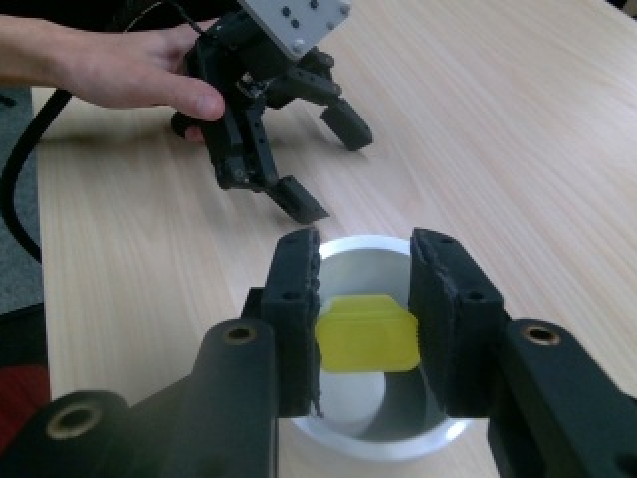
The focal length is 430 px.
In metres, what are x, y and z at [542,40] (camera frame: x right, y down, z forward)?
(0.230, -0.204, 0.436)

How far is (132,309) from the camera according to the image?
26.7 centimetres

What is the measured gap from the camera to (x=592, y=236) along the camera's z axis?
11.70 inches

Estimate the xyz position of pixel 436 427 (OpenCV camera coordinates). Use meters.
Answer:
(0.039, 0.061, 0.140)

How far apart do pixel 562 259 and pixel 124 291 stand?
0.941 feet

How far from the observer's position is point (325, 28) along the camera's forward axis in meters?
0.233

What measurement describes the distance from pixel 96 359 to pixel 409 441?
7.55 inches

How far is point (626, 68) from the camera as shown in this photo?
40.8 centimetres

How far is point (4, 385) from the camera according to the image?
304 mm

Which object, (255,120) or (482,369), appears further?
(255,120)

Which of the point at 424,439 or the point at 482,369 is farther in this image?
the point at 424,439

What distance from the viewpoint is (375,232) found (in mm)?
301

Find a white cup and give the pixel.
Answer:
(375, 419)

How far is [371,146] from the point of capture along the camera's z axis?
0.349 m

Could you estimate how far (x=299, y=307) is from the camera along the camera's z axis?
75 mm

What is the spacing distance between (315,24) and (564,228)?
0.713 feet

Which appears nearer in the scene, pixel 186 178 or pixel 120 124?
pixel 186 178

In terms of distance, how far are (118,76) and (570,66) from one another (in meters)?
0.400
